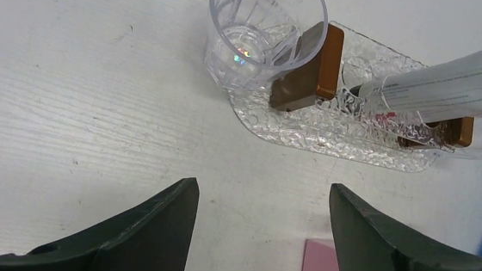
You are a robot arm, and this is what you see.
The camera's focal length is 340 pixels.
Operator: Question for the scene: gripper goes 0.1 metres ahead in its facing direction — is the cup at 267,4 still beyond it?
Robot: Yes
